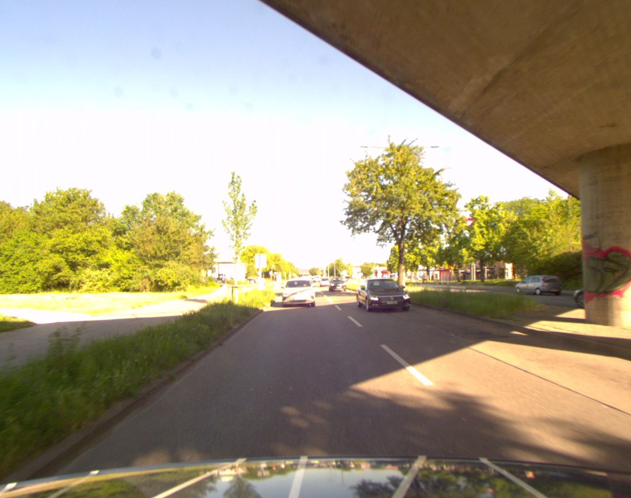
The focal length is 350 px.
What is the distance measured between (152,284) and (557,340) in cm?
3268

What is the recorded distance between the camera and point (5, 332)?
907 cm

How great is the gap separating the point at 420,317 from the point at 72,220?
39.7 metres

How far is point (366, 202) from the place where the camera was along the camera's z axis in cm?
2493

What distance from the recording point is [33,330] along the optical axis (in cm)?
998

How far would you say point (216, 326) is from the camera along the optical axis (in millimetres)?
9270

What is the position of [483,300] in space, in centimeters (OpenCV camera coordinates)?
(685, 215, 1440)

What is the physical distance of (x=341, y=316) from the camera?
14.4 metres

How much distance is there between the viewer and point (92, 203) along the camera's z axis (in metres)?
40.7

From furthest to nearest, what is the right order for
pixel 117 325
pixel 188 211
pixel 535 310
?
pixel 188 211, pixel 535 310, pixel 117 325

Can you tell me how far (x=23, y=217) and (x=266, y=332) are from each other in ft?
140

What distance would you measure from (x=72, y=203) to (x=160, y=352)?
135ft

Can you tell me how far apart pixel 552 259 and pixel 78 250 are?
150 ft

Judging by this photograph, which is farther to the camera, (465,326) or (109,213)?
(109,213)

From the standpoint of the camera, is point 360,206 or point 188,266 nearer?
point 360,206

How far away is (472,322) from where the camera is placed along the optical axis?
1137cm

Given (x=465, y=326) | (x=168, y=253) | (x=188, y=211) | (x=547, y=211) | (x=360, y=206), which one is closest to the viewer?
(x=465, y=326)

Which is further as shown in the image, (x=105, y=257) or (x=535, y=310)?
(x=105, y=257)

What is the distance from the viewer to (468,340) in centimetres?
849

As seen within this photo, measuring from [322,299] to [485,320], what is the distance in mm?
15225

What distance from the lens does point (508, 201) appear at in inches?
2246

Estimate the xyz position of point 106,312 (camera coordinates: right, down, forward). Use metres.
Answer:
(-9.08, 2.76, 14.69)

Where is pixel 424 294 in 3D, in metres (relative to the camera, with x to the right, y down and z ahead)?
(6.39, 2.72, 20.68)
